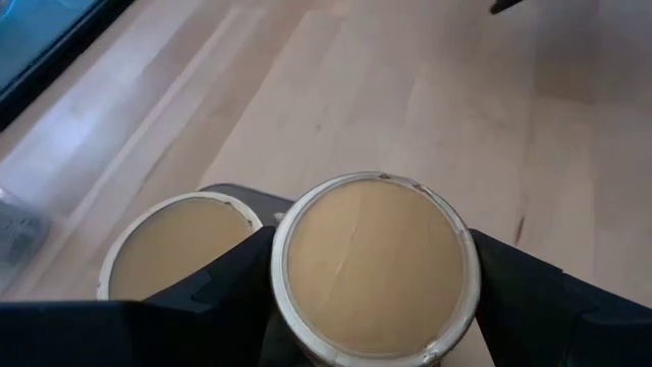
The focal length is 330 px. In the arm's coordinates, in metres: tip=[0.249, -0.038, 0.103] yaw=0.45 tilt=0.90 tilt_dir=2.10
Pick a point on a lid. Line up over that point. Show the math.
Lid: at (377, 268)
Going straight down, the gripper lands at: (359, 244)
Gap right in the image ≈ 0.005 m
Gap up in the image ≈ -0.013 m
Image right, in the arm's axes = (cos(yaw), sin(yaw)) = (cos(0.45), sin(0.45)) = (0.900, 0.435)
Image up, in the arm's axes = (-sin(yaw), cos(yaw)) = (-0.435, 0.900)
Move = gap right * image right + gap up * image up = 0.005 * (0.900, 0.435) + (-0.013) * (-0.435, 0.900) = (0.010, -0.010) m
Goal = tip + move = (0.249, -0.038) + (0.010, -0.010) = (0.259, -0.048) m
Length of the move = sqrt(0.010^2 + (-0.010)^2) = 0.014 m
Lined up before the move (within 0.02 m)? 0.014 < 0.02, so yes
